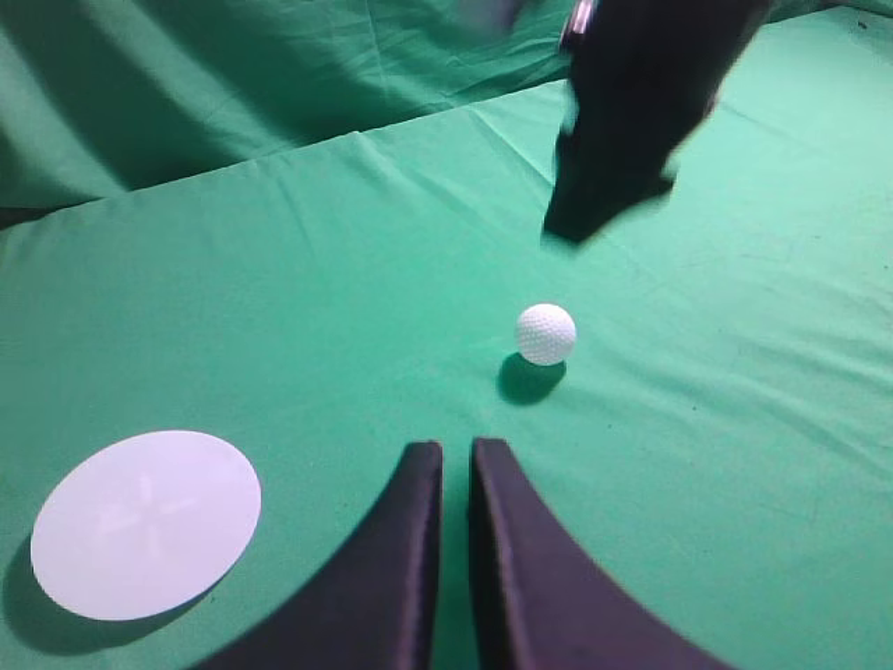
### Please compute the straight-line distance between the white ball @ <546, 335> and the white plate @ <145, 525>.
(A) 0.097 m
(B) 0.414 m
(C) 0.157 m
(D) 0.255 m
(D)

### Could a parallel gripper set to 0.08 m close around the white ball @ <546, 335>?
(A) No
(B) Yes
(B)

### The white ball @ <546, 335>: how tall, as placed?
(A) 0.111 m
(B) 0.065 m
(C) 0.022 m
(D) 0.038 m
(D)

